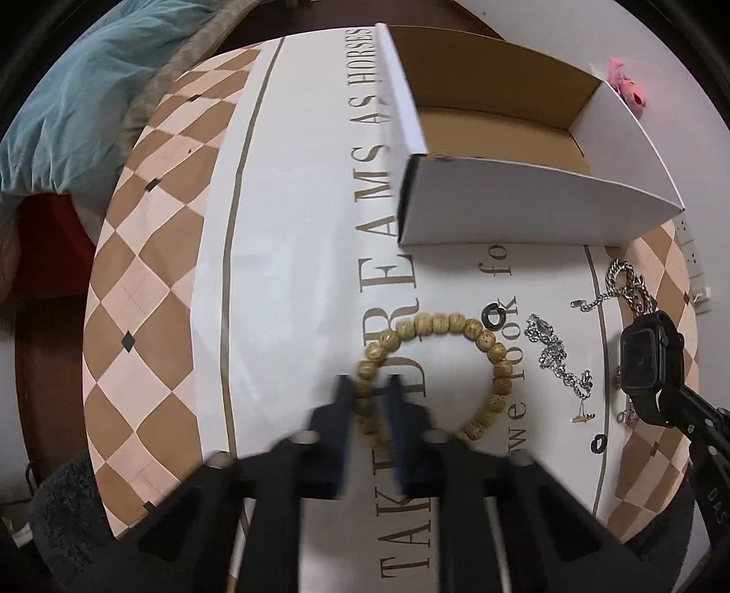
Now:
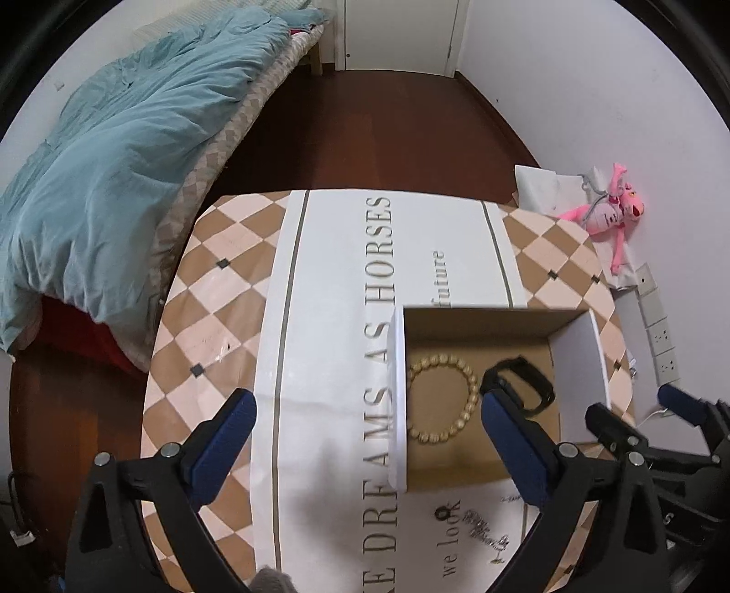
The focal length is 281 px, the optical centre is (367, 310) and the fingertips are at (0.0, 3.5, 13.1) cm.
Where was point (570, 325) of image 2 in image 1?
[591, 103]
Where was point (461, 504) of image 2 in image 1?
[519, 303]
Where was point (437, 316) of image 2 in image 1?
[437, 47]
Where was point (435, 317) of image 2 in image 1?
[436, 49]
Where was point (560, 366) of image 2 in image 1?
[594, 151]
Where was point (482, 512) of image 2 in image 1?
[553, 322]
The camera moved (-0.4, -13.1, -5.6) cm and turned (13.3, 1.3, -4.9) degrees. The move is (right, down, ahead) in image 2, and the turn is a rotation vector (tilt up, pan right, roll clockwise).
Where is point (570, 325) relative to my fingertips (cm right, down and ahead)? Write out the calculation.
In image 1: (591, 103)
Lens distortion: too large to triangulate
Estimated depth ~ 21.0 cm
Right of the camera ~ 18.9 cm
Down from the camera ~ 1.4 cm
Offset = (right, down, depth) - fingertips = (18.9, 1.4, 21.0) - (0.0, 3.5, 13.1) = (18.9, -2.1, 7.9) cm
Would the fingertips close on that exact spot? no
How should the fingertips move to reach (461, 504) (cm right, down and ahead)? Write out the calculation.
In image 1: (519, 303)
Lens distortion: too large to triangulate
Estimated depth ~ 18.7 cm
Right of the camera ~ 8.0 cm
Down from the camera ~ 16.5 cm
Offset = (right, down, depth) - fingertips = (8.0, 16.5, 18.7) - (0.0, 3.5, 13.1) = (8.0, 13.0, 5.6) cm
Would the fingertips close on that exact spot? no
